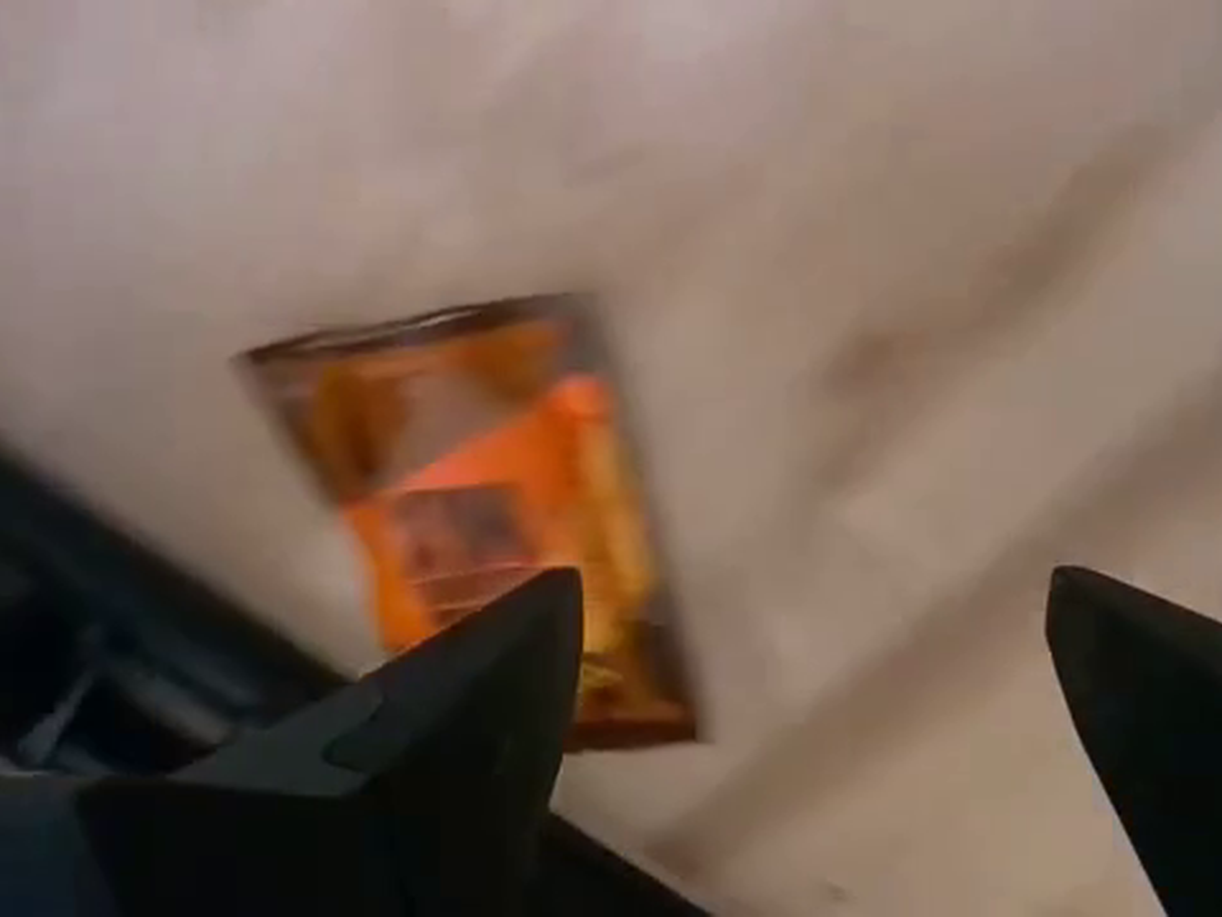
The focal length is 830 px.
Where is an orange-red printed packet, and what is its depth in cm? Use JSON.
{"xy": [446, 408], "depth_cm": 17.6}
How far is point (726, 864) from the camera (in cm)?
24.4
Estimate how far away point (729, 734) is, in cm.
22.2
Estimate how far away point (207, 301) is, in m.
0.18
